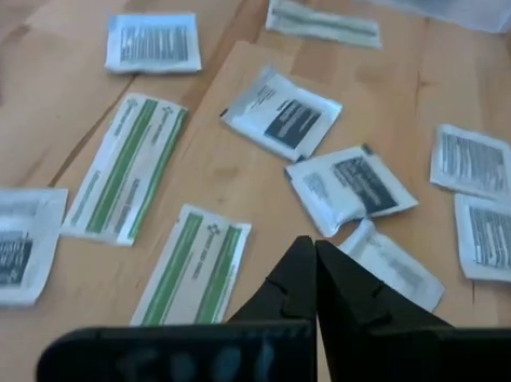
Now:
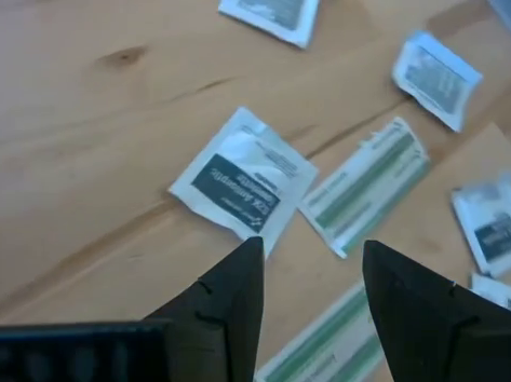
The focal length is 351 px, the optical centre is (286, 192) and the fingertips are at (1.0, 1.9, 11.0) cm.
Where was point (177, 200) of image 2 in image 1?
out of view
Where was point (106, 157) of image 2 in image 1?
out of view
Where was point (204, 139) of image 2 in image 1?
out of view
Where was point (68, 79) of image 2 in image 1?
out of view
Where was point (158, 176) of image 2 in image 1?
out of view
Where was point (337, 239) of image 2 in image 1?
[121, 230]
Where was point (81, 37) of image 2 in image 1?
out of view
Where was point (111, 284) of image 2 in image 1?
out of view
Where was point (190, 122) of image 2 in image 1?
out of view
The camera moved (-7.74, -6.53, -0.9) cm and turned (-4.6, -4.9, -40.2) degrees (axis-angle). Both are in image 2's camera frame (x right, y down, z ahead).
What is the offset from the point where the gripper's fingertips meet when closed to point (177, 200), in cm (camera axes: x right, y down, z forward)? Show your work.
Match in image 1: out of view, so can't triangulate
Depth ≈ 14.9 cm
Right of the camera = (x - centre x) × depth / focal length = (177 - 286) × 14.9 / 351 = -4.6 cm
Down from the camera = (y - centre y) × depth / focal length = (200 - 192) × 14.9 / 351 = 0.3 cm
Offset = (right, down, depth) - fingertips = (-4.6, 0.3, 14.9) - (1.0, 1.9, 11.0) = (-5.6, -1.6, 3.9) cm
Between the fingers? no
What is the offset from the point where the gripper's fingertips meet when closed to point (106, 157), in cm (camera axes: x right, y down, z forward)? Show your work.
Match in image 1: out of view, so can't triangulate
Depth ≈ 14.3 cm
Right of the camera = (x - centre x) × depth / focal length = (106 - 286) × 14.3 / 351 = -7.3 cm
Down from the camera = (y - centre y) × depth / focal length = (157 - 192) × 14.3 / 351 = -1.4 cm
Offset = (right, down, depth) - fingertips = (-7.3, -1.4, 14.3) - (1.0, 1.9, 11.0) = (-8.3, -3.3, 3.3) cm
Between the fingers? no
